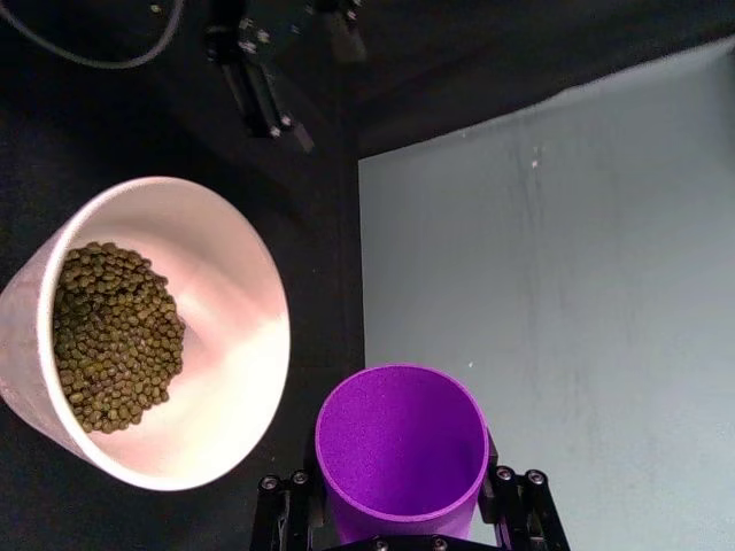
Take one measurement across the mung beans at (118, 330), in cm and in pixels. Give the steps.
Physical size ≈ 9.4 cm
Edge pixels: (118, 247), (118, 429)
Size in pixels = 429 - 247 = 182 px
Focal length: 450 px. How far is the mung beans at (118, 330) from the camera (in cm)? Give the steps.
Depth = focal length * physical size / size in pixels = 450 * 9.4 / 182 = 23.2 cm
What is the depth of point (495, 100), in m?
0.74
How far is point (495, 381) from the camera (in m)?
0.72
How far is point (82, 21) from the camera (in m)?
0.26
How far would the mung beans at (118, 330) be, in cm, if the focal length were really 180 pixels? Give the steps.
Depth = focal length * physical size / size in pixels = 180 * 9.4 / 182 = 9.3 cm
